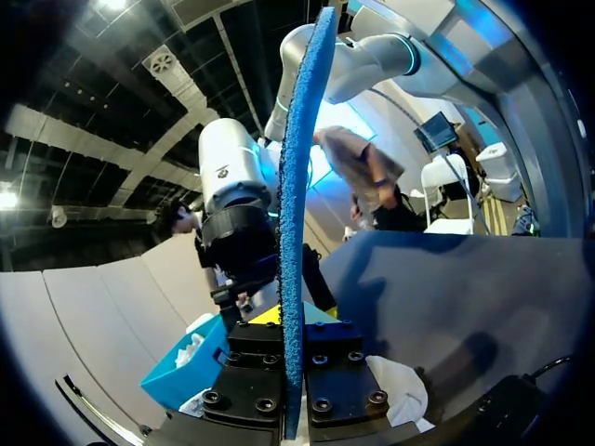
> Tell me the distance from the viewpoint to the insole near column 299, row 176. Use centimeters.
5.8 centimeters.
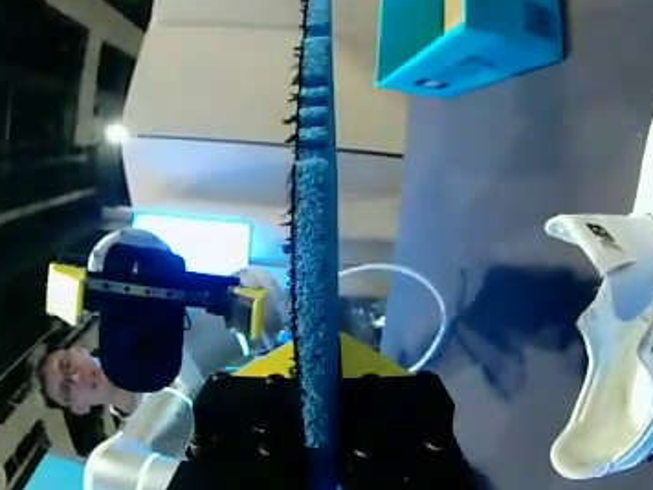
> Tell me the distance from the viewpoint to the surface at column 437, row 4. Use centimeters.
64.1 centimeters.
